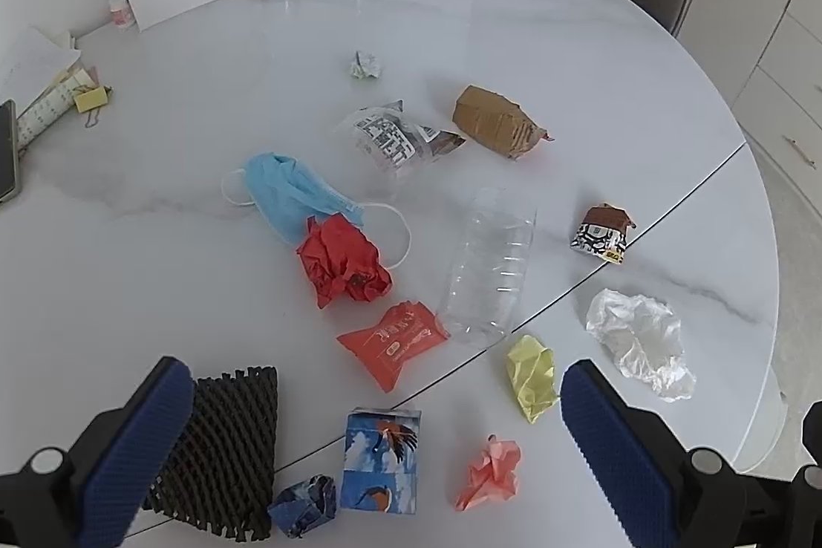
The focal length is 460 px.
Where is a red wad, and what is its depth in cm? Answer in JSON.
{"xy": [344, 261], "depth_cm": 35.1}
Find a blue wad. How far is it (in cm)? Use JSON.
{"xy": [304, 506], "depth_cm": 27.1}
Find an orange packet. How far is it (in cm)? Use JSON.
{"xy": [393, 341], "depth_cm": 32.9}
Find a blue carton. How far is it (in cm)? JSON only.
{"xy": [382, 460], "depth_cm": 27.6}
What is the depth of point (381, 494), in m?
0.26
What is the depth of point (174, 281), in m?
0.39
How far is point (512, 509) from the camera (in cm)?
28.2
